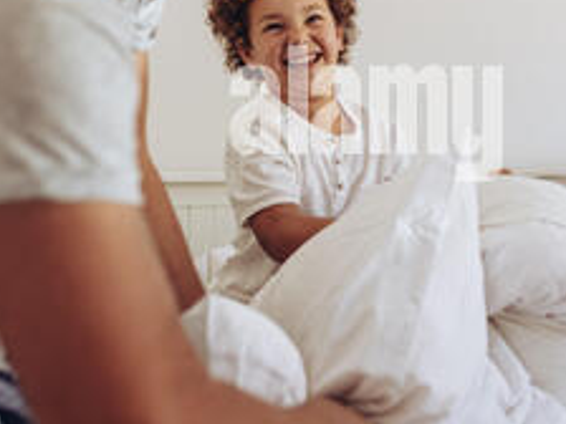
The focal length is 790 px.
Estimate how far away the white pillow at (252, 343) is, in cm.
52.9
